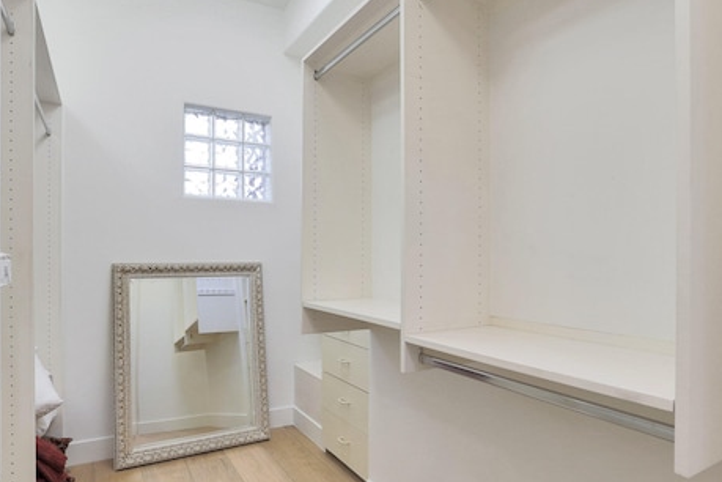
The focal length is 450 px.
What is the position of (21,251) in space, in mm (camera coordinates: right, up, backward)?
(-1055, -33, -1350)

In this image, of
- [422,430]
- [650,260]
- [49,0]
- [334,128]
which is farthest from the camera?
[49,0]

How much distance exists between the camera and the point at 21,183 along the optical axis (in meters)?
1.37

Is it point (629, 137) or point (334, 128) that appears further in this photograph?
point (334, 128)

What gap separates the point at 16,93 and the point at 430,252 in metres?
1.37

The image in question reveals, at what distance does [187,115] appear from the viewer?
9.54 ft

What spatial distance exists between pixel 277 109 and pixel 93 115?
1.14 m

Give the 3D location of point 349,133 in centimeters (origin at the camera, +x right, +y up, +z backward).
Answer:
(-5, 49, -207)

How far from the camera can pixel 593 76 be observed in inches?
48.0

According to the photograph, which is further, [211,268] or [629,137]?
[211,268]

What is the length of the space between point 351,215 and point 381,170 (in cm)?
24

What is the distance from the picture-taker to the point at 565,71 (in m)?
1.29

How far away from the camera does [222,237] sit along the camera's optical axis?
114 inches

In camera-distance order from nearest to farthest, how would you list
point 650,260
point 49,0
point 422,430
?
1. point 650,260
2. point 422,430
3. point 49,0

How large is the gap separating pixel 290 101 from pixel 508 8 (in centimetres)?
200

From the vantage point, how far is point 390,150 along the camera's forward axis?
199 centimetres

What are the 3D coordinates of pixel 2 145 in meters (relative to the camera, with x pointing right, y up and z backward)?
(-1.09, 0.29, -1.34)

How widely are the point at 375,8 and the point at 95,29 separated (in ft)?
6.38

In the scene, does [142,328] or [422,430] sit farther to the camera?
[142,328]

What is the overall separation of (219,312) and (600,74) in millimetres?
2418

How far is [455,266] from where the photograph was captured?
1.41m

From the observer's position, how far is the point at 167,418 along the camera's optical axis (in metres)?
2.59

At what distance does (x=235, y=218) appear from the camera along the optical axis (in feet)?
9.69
